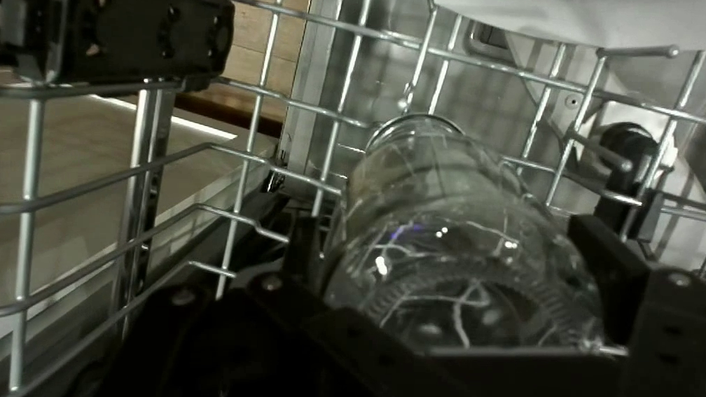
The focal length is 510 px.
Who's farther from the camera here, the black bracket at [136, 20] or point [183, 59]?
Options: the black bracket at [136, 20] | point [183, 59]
point [183, 59]
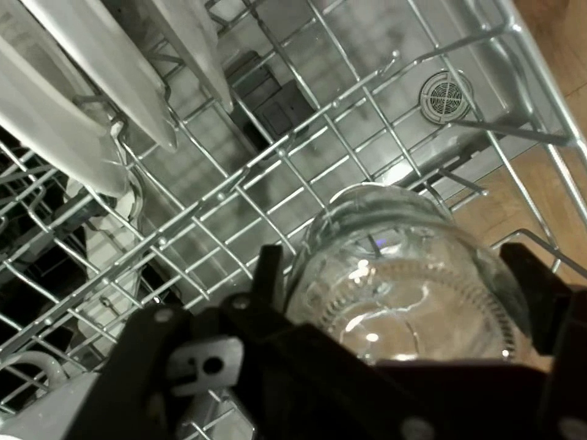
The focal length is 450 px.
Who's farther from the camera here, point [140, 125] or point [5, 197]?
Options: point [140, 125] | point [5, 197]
point [5, 197]
